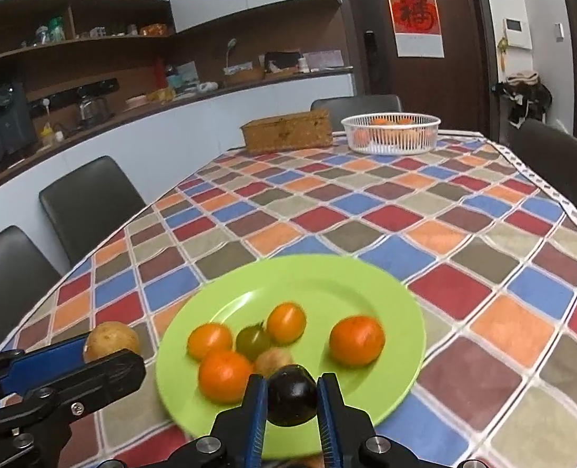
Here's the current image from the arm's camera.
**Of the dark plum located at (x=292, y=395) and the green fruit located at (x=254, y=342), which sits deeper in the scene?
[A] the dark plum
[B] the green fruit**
B

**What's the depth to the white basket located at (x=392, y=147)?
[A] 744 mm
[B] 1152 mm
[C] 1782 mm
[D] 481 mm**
A

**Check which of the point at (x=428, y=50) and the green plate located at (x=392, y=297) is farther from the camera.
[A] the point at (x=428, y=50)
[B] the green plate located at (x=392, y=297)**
A

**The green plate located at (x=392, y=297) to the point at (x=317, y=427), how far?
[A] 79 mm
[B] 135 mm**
B

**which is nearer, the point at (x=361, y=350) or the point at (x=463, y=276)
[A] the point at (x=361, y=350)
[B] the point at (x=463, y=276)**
A

